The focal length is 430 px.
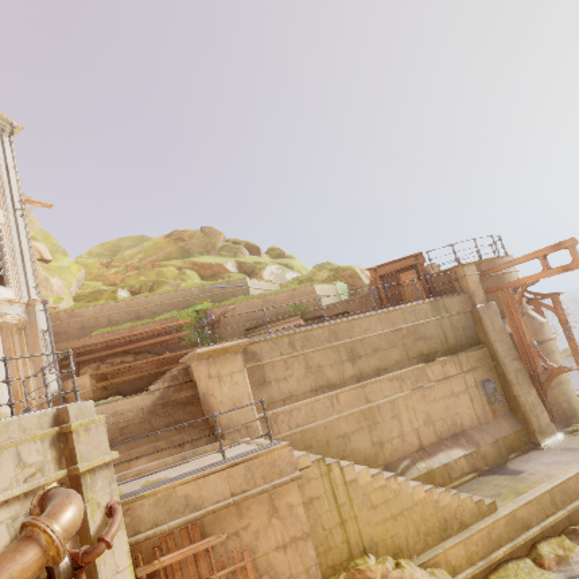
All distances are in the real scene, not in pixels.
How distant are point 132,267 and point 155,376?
1665 centimetres

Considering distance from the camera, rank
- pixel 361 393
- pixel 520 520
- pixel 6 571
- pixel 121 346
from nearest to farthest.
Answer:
pixel 6 571
pixel 520 520
pixel 361 393
pixel 121 346

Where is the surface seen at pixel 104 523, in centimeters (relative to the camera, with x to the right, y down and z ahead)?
(-305, 385, 670)

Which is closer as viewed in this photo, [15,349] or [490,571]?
[490,571]

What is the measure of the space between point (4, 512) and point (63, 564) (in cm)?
114

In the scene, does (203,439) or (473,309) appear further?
(473,309)

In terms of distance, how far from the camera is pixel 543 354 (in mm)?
17946

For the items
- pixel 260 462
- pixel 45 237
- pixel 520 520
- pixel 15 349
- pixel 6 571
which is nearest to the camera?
pixel 6 571

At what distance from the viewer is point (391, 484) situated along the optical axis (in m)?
10.4

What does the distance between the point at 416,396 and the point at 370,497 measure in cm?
550

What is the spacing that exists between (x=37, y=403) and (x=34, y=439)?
1123 cm

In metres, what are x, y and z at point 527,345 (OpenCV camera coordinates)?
(8.75, 2.14, 17.20)

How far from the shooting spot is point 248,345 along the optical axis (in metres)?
12.7

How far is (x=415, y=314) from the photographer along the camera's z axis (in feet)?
53.1

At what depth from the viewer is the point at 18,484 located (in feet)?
19.3

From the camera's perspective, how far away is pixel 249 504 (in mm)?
8647

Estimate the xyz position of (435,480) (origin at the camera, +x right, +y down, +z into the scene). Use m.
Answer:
(4.43, 5.94, 13.83)

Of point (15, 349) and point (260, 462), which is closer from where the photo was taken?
point (260, 462)

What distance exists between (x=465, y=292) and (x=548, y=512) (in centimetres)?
790

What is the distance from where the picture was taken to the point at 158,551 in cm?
760

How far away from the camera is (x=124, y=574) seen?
6.75m

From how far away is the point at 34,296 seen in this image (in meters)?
16.8

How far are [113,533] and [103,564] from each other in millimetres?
706
